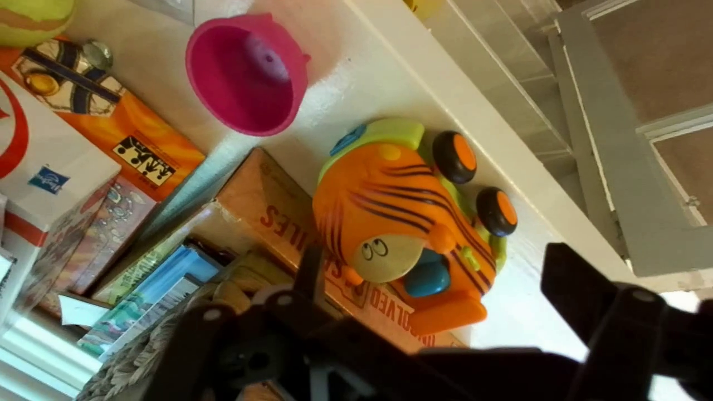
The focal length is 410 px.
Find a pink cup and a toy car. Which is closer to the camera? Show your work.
Pink cup: at (245, 76), depth ≈ 22.5 cm
Toy car: at (384, 200), depth ≈ 19.7 cm
Depths: 19.7 < 22.5
Closer to the camera: toy car
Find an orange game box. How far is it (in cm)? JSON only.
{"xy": [357, 296], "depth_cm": 27.6}
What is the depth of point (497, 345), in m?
0.342
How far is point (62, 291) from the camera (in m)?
0.354
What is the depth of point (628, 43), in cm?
102.4
